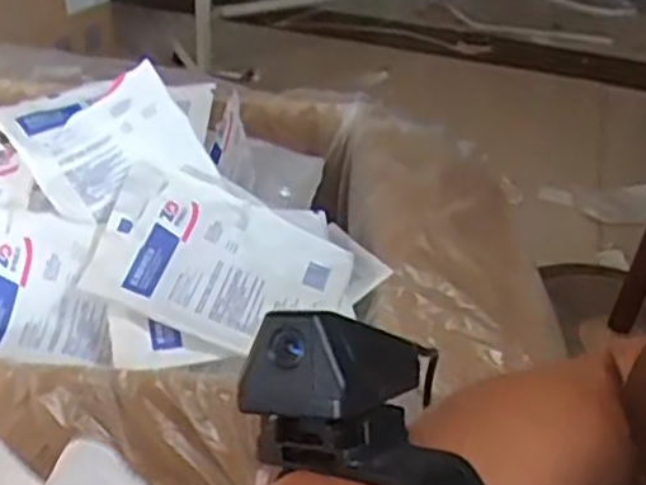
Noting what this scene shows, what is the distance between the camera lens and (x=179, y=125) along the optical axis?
0.72 meters

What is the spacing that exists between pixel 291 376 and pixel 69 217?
0.50 metres

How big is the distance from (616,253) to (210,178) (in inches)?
50.60

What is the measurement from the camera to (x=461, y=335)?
0.69 meters

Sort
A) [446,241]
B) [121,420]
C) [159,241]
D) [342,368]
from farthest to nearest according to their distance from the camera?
[446,241], [159,241], [121,420], [342,368]

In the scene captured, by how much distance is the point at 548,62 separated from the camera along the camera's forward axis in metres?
2.73

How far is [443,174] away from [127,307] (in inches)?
15.26

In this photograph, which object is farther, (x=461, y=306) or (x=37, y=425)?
(x=461, y=306)

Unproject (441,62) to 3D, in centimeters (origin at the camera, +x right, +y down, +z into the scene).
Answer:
(40.0, -60.8, 287.8)

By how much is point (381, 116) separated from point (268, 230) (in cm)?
28.9

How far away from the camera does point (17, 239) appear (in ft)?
2.19

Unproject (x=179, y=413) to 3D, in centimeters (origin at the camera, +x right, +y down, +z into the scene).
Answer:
(-10.3, 12.2, 59.8)

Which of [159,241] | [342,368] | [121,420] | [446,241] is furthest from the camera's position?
[446,241]

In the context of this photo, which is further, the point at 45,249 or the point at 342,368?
the point at 45,249

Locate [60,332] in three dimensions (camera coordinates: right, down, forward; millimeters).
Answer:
(-206, 70, 655)

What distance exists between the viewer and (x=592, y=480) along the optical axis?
0.28 m

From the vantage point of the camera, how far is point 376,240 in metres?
0.79

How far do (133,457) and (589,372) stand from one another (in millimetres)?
385

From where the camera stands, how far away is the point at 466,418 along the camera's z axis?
28.6cm

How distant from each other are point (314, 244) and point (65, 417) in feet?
0.80

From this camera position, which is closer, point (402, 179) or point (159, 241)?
point (159, 241)

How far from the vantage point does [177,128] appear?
720mm

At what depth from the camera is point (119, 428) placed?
1.955 feet
